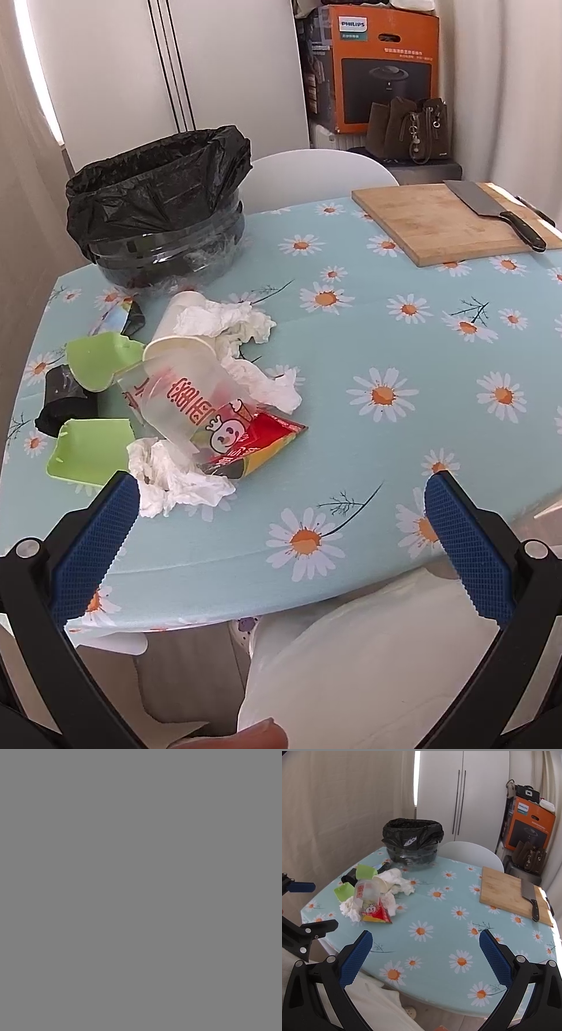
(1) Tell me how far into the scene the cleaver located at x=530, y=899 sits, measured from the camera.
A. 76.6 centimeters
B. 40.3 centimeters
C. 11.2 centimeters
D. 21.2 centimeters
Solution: B
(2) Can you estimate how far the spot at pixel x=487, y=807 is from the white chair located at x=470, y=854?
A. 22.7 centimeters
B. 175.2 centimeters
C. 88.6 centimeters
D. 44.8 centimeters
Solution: C
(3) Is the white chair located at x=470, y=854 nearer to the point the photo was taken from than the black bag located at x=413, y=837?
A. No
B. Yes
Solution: A
